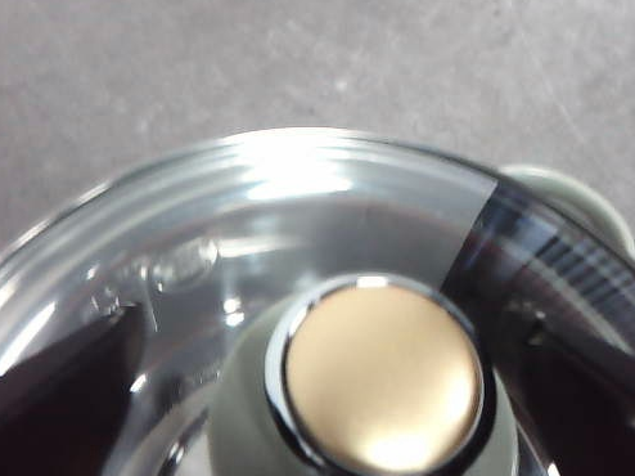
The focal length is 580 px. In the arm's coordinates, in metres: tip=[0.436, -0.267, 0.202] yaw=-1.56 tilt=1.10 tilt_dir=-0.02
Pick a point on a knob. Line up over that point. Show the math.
Knob: pixel (374, 384)
Going straight down, the gripper lands at: (325, 316)
Error right in the image ≈ 0.009 m
Error up in the image ≈ -0.019 m
Image right, in the arm's axes = (cos(yaw), sin(yaw)) = (cos(-1.56), sin(-1.56)) = (0.011, -1.000)
Image up, in the arm's axes = (-sin(yaw), cos(yaw)) = (1.000, 0.011)
Move = error right × image right + error up × image up = 0.009 × (0.011, -1.000) + (-0.019) × (1.000, 0.011) = (-0.019, -0.009) m
Goal = tip + move = (0.436, -0.267) + (-0.019, -0.009) = (0.417, -0.276) m
Distance to move = √((-0.019)² + (-0.009)²) = 0.021 m
Lined up to begin with (within 0.02 m)? 0.021 ≥ 0.02, so no
